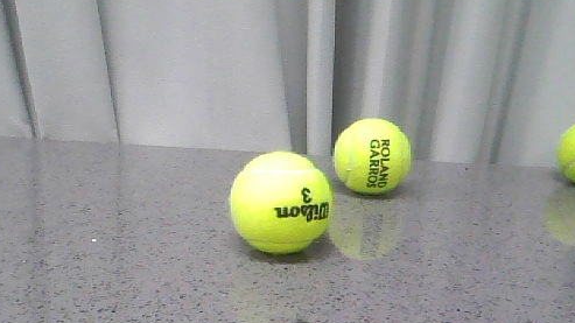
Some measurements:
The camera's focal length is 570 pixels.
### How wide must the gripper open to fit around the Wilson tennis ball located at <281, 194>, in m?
0.065

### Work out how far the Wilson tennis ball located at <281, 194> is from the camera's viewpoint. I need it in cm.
35.2

